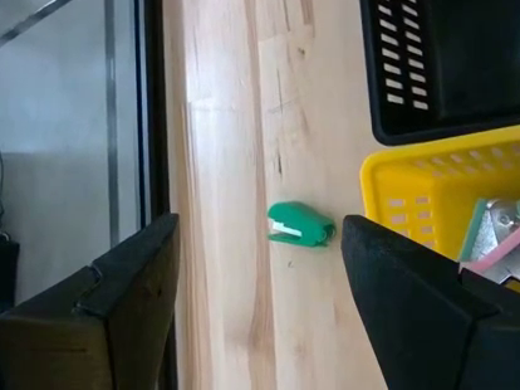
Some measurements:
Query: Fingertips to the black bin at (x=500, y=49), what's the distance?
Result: about 156 millimeters
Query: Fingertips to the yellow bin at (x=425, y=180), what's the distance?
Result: about 114 millimeters
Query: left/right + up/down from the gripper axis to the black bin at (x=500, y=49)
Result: right by 113 millimeters / up by 43 millimeters
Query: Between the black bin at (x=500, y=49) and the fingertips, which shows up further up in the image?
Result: the black bin at (x=500, y=49)
